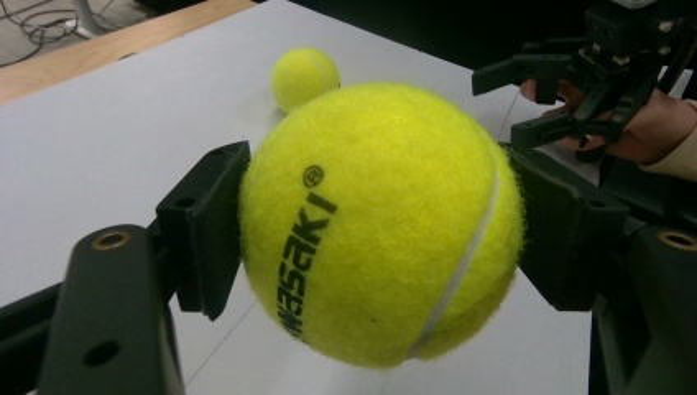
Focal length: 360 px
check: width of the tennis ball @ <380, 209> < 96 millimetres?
yes
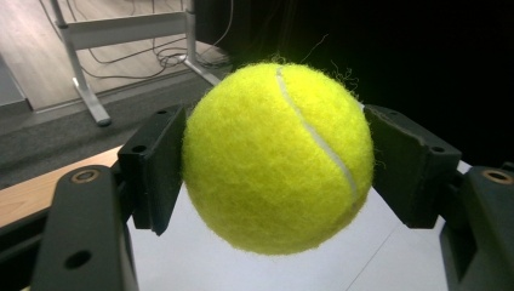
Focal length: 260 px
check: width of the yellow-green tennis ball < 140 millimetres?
yes
